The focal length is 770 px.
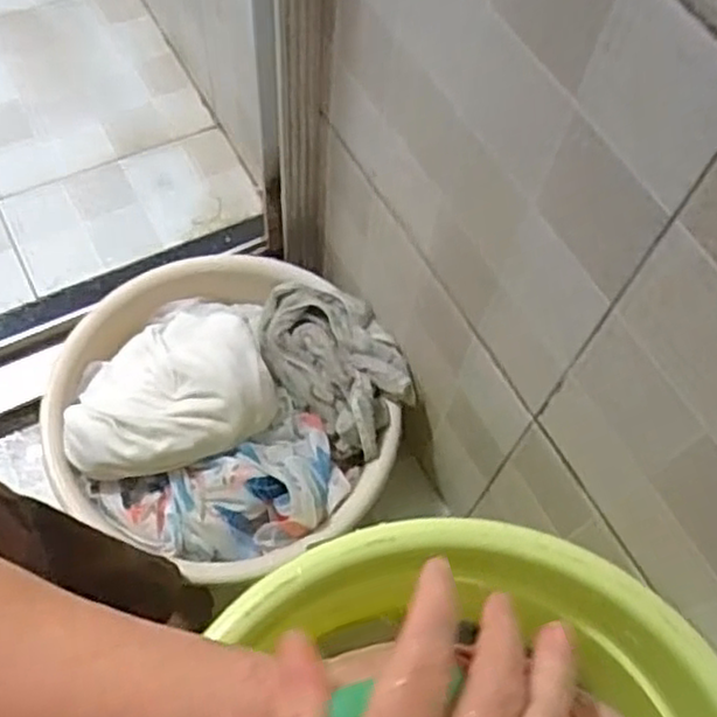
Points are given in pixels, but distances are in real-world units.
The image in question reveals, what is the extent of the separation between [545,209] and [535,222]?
1.4cm

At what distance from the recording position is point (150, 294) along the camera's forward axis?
30.19 inches

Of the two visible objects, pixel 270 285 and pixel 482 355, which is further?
pixel 270 285

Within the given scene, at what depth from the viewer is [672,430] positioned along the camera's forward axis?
0.408 meters

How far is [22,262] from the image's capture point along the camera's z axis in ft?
2.853

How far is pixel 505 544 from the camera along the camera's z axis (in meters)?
0.456

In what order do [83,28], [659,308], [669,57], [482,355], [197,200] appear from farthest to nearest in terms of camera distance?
[83,28] → [197,200] → [482,355] → [659,308] → [669,57]

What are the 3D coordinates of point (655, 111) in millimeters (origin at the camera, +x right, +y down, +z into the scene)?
(126, -104, 323)

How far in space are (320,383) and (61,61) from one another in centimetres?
63.9

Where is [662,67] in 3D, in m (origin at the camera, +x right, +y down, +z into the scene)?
(0.123, -0.118, 0.309)

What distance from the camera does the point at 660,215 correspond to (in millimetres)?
343

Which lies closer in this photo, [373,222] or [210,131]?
[373,222]

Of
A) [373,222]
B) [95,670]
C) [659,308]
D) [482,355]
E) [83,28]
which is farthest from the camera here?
[83,28]

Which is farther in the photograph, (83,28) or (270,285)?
(83,28)

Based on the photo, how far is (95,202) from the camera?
91.5 cm

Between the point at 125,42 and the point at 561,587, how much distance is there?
37.00 inches

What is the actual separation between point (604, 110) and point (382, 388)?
1.306 feet

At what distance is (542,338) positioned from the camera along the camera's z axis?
490mm

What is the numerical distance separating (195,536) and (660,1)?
0.531m

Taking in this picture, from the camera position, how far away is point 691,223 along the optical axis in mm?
331

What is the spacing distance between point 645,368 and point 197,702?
27.2 cm

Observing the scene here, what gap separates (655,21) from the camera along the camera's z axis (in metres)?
0.299

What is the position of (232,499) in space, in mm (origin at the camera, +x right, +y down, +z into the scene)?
(-108, 121, 661)
